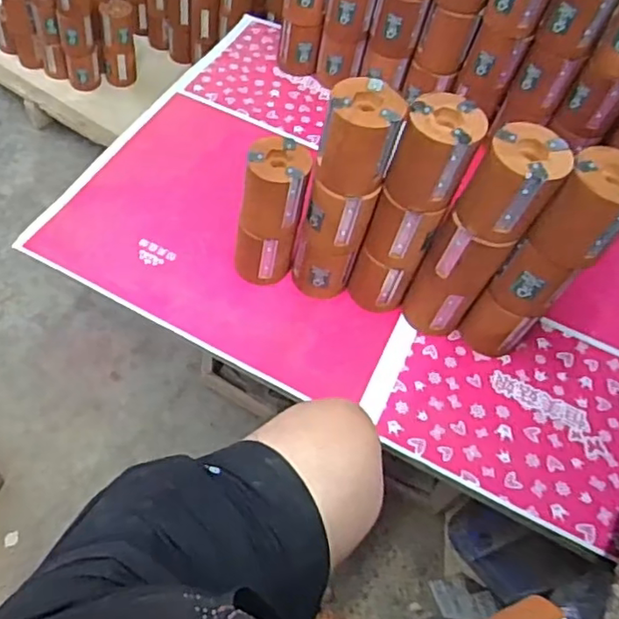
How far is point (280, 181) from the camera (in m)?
0.700
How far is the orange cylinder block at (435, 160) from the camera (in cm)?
64.7
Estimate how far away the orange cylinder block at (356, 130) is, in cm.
66.1
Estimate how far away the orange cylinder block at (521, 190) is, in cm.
63.0
